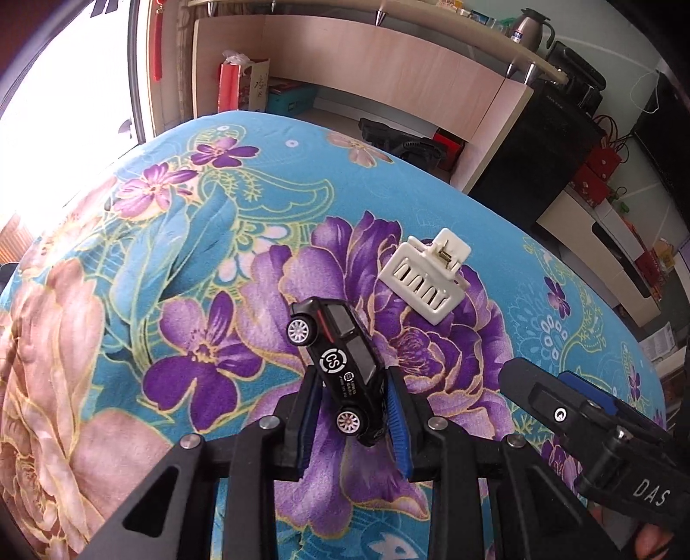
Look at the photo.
**Question:** Which of the surface at <470, 457> or the floral blanket at <129, 344> is the shorter distance from the camera?
**Answer:** The surface at <470, 457> is nearer.

**Question:** Camera-to-surface at <210, 444> range (cm)?
**Answer:** Its depth is about 6.8 cm.

**Question:** Tell me the distance from the viewpoint to the surface at <177, 253>. In cm, please.
**Answer:** Close to 14.3 cm.

**Question:** Order the surface at <313, 224> and the surface at <174, 409> by distance to the camera: which is closest?
**Answer:** Should be the surface at <174, 409>.

**Question:** Judging from the image, how far is the floral blanket at <129, 344> from the surface at <177, 253> (cm)?
**Answer:** It comes to 6.6 cm.

**Question:** So how far away from us is the surface at <357, 486> in this picture (cm)?
**Answer:** Roughly 11.0 cm.

**Question:** distance between the surface at <210, 444> and the surface at <357, 486> (cm)?
**Answer:** That's roughly 8.0 cm.

